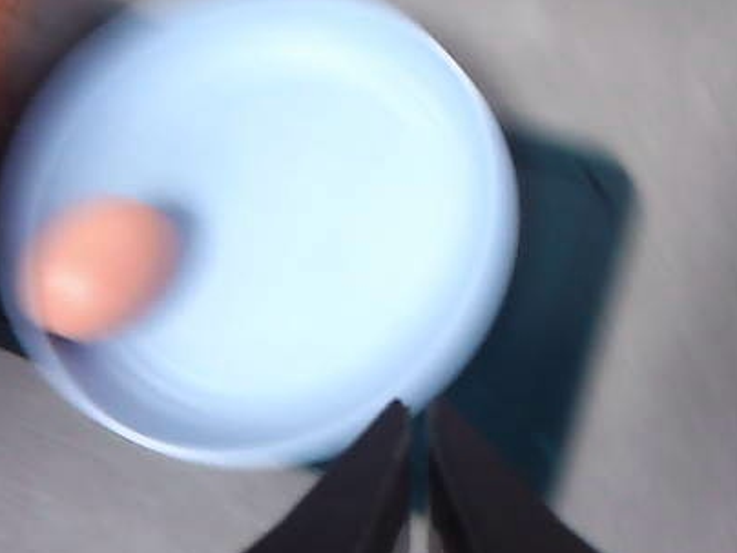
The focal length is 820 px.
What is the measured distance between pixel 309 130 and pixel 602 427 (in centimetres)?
17.3

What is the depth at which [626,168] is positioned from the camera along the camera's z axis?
345 millimetres

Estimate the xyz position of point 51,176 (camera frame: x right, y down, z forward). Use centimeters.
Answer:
(-13.0, -4.2, 34.7)

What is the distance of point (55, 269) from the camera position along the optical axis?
0.311 meters

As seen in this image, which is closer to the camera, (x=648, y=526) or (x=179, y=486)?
(x=648, y=526)

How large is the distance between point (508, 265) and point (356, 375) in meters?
0.076

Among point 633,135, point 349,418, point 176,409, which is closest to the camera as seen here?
point 349,418

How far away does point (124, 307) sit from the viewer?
31.6 cm

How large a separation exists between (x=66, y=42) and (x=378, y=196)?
17.5cm

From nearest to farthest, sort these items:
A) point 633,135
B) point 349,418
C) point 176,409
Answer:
point 349,418 → point 176,409 → point 633,135

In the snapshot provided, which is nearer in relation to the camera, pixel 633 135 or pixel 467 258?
pixel 467 258

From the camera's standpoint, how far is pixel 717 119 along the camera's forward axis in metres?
0.348

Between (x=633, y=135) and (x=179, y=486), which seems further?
(x=633, y=135)

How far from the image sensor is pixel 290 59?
364mm

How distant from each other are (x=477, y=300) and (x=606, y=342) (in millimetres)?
60

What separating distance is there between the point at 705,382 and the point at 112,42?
11.93 inches

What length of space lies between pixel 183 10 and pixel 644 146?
209 millimetres

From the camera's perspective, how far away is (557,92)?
0.362m

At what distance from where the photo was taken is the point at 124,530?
32.2 centimetres

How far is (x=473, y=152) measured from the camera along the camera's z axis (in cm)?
32.8

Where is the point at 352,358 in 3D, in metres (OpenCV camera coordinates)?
(-0.006, 0.032, 0.325)

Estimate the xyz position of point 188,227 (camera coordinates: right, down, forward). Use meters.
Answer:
(-0.076, -0.021, 0.352)

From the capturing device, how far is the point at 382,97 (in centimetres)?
35.3
